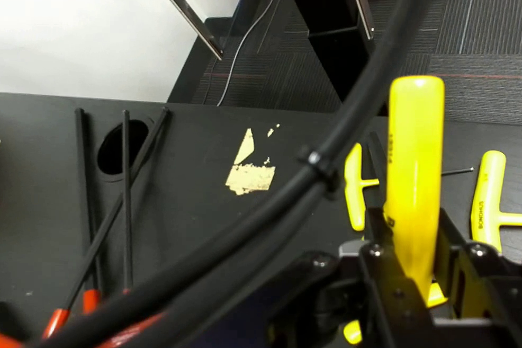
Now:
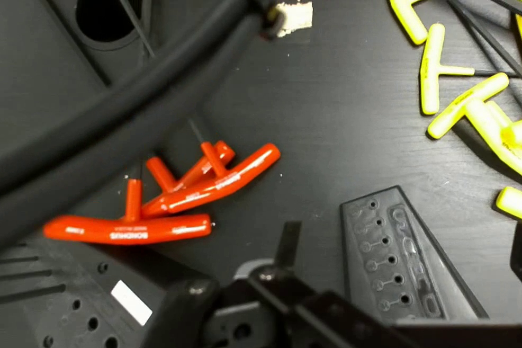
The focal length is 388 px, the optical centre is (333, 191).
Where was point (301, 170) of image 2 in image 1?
hidden
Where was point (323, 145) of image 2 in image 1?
hidden
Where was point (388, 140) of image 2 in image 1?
hidden
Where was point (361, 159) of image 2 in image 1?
hidden
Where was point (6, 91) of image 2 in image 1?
[29, 201]
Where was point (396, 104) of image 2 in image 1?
hidden
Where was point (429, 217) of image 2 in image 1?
out of view
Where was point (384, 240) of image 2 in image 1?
out of view
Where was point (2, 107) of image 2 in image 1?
[21, 214]
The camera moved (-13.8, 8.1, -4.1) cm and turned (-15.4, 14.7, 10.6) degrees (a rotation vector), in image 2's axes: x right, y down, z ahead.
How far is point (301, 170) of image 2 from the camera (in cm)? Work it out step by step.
Same point in image 1: hidden, so can't triangulate
Estimated depth ≈ 35.8 cm
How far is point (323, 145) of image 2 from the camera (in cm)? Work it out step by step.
Same point in image 1: hidden, so can't triangulate
Estimated depth ≈ 35.7 cm
